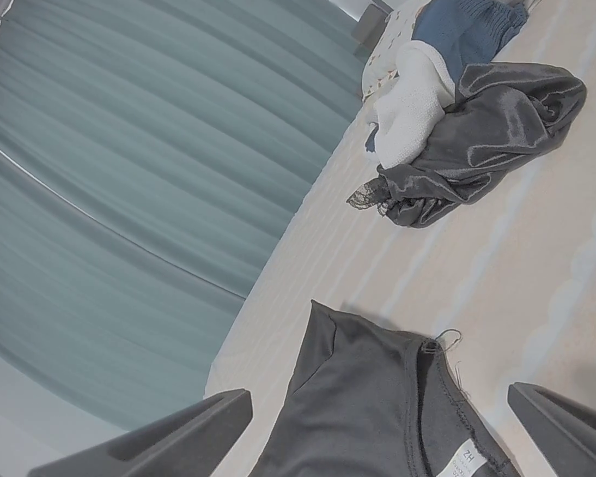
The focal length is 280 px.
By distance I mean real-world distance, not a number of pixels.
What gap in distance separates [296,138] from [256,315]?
0.989 metres

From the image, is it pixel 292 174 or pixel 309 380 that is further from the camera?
pixel 292 174

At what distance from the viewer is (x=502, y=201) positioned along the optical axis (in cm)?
18.7

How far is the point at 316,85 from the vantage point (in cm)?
146.1

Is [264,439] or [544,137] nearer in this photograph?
[544,137]

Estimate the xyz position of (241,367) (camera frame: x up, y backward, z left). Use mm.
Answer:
(-357, -772, 171)

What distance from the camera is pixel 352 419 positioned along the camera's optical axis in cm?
21.5

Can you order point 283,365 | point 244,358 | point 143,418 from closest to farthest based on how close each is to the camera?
1. point 283,365
2. point 244,358
3. point 143,418

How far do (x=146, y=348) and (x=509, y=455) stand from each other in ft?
7.057

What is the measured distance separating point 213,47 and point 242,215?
90.7cm

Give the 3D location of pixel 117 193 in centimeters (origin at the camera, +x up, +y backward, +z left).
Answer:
(25.0, -152.5, 102.4)

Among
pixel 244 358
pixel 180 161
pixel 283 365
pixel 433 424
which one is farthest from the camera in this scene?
pixel 180 161

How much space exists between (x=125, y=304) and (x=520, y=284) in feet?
6.711

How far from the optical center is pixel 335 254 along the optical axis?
0.500 meters

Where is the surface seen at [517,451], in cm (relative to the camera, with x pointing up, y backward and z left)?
(-11.0, -9.2, -10.4)

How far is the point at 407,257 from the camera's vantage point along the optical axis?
0.924 ft

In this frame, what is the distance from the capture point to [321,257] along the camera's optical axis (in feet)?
1.870

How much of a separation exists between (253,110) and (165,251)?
917 millimetres

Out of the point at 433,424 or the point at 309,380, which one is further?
the point at 309,380

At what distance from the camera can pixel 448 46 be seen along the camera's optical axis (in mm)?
284

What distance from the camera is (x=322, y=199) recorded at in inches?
34.38

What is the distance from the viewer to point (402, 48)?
315mm

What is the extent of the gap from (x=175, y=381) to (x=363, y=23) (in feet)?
8.299
